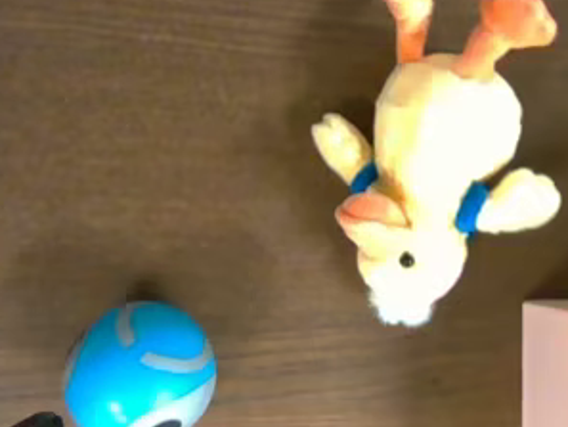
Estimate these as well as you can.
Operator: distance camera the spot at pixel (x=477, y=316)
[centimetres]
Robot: 31.0 centimetres
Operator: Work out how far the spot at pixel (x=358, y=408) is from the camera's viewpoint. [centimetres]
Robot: 30.4 centimetres
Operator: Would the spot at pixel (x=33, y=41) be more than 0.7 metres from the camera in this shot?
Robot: No
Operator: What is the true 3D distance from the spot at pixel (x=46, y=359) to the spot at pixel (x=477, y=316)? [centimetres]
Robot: 20.7 centimetres
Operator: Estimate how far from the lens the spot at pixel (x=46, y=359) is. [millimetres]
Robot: 299 millimetres
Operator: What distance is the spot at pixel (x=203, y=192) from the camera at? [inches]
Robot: 12.1 inches
